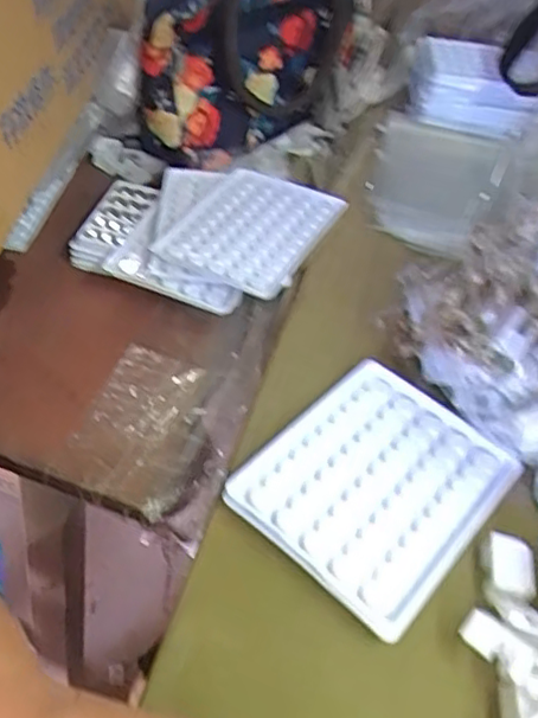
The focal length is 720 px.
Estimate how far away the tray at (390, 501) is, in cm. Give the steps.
Endpoints: (288, 423), (453, 566)
Real size ~ 10.7 cm
Size in the image = sqrt((453 - 288)**2 + (566 - 423)**2) = 218 px
Depth = focal length * real size / size in the image = 720 * 10.7 / 218 = 35.3 cm
